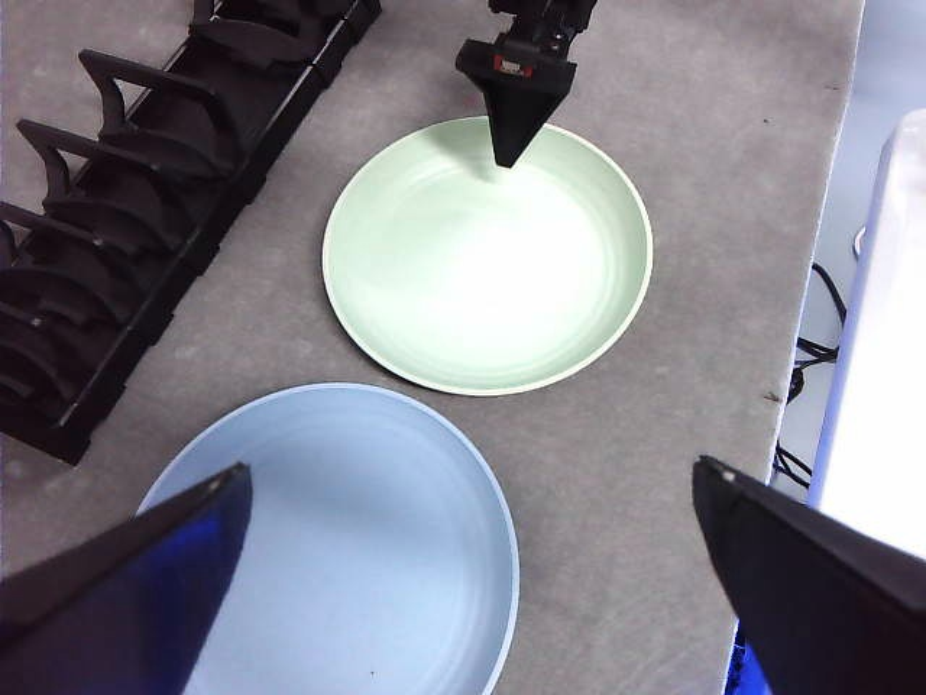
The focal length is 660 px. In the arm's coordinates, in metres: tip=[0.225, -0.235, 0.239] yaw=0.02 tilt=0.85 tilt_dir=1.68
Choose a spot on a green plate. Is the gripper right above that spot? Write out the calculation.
Green plate: at (483, 268)
Going straight down, the gripper lands at: (519, 605)
Offset right in the picture ≈ -0.016 m
Offset up in the picture ≈ 0.202 m
Picture right, in the arm's axes = (cos(yaw), sin(yaw)) = (cos(0.02), sin(0.02)) = (1.000, 0.020)
Picture up, in the arm's axes = (-sin(yaw), cos(yaw)) = (-0.020, 1.000)
Move = offset right × picture right + offset up × picture up = -0.016 × (1.000, 0.020) + 0.202 × (-0.020, 1.000) = (-0.020, 0.202) m
Goal = tip + move = (0.225, -0.235) + (-0.020, 0.202) = (0.205, -0.033) m
Distance to move = √((-0.020)² + 0.202²) = 0.203 m
Lined up (within 0.02 m)? 0.203 ≥ 0.02, so no
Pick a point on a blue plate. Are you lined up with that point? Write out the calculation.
Blue plate: at (346, 549)
Going straight down, the gripper lands at: (519, 605)
Offset right in the picture ≈ -0.089 m
Offset up in the picture ≈ 0.030 m
Picture right, in the arm's axes = (cos(yaw), sin(yaw)) = (cos(0.02), sin(0.02)) = (1.000, 0.020)
Picture up, in the arm's axes = (-sin(yaw), cos(yaw)) = (-0.020, 1.000)
Move = offset right × picture right + offset up × picture up = -0.089 × (1.000, 0.020) + 0.030 × (-0.020, 1.000) = (-0.090, 0.028) m
Goal = tip + move = (0.225, -0.235) + (-0.090, 0.028) = (0.135, -0.207) m
Distance to move = √((-0.090)² + 0.028²) = 0.094 m
Lined up (within 0.02 m)? 0.094 ≥ 0.02, so no
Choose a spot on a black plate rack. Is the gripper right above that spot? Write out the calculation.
Black plate rack: at (129, 219)
Going straight down, the gripper lands at: (519, 605)
Offset right in the picture ≈ -0.238 m
Offset up in the picture ≈ 0.232 m
Picture right, in the arm's axes = (cos(yaw), sin(yaw)) = (cos(0.02), sin(0.02)) = (1.000, 0.020)
Picture up, in the arm's axes = (-sin(yaw), cos(yaw)) = (-0.020, 1.000)
Move = offset right × picture right + offset up × picture up = -0.238 × (1.000, 0.020) + 0.232 × (-0.020, 1.000) = (-0.243, 0.227) m
Goal = tip + move = (0.225, -0.235) + (-0.243, 0.227) = (-0.018, -0.008) m
Distance to move = √((-0.243)² + 0.227²) = 0.333 m
Lined up (within 0.02 m)? 0.333 ≥ 0.02, so no
